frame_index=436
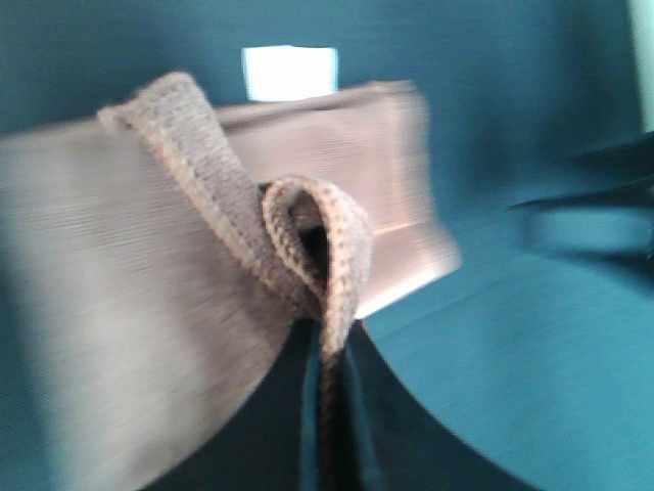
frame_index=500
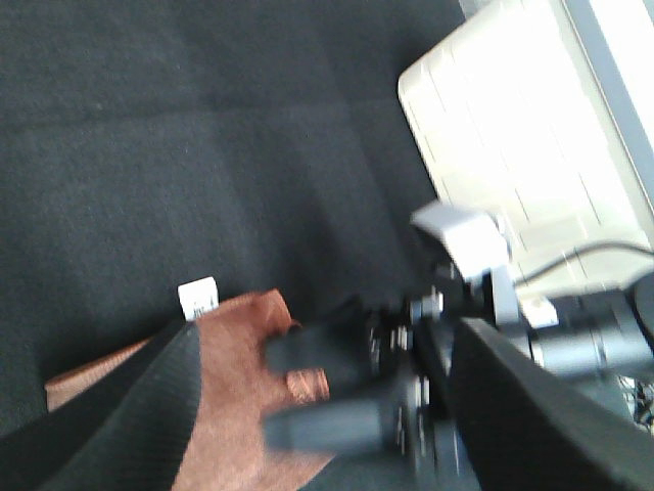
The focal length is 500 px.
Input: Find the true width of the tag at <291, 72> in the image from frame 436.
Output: To grasp the tag at <291, 72> in the image from frame 436, the gripper must open about 2.6 centimetres.
